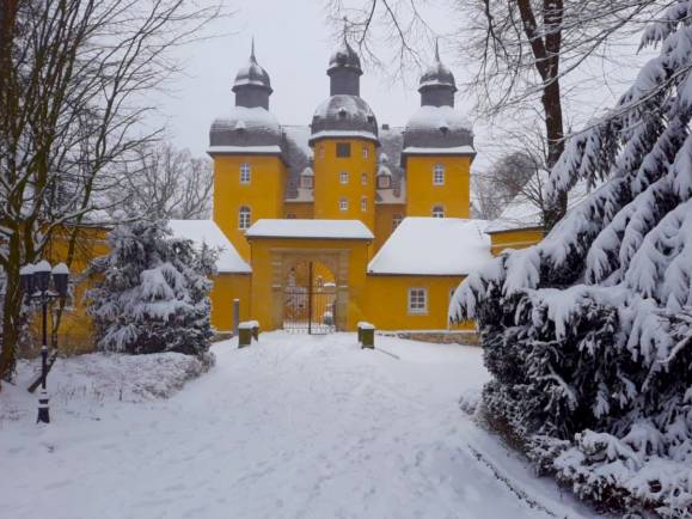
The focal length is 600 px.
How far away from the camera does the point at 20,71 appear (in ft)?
33.0

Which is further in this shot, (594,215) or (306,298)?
(306,298)

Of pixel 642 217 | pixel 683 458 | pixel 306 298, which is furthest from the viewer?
pixel 306 298

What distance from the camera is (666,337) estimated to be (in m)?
4.68

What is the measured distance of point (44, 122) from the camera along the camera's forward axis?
8625 mm

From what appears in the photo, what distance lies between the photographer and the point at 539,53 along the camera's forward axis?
30.0 ft

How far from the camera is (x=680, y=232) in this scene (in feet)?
17.0

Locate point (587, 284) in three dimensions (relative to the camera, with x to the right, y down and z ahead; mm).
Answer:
(2524, 256, 6121)

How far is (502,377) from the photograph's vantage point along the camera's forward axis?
7430 mm

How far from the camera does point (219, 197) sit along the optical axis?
113ft

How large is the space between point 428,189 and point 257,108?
36.7 feet

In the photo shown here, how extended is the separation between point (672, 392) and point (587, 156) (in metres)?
2.59

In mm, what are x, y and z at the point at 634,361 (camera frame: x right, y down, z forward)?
(2614, 928, 5296)

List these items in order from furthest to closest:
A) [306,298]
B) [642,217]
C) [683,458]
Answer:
1. [306,298]
2. [642,217]
3. [683,458]

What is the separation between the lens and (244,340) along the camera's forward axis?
18.2 meters

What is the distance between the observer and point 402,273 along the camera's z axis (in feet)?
78.6

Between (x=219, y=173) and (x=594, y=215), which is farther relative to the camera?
(x=219, y=173)

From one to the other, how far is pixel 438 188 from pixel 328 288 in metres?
9.97

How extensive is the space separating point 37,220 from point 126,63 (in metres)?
2.91

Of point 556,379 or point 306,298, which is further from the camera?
point 306,298

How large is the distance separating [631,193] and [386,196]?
3170cm

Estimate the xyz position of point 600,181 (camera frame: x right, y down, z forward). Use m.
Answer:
(3.03, -0.93, 6.97)

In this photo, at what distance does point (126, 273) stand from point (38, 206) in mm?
6044
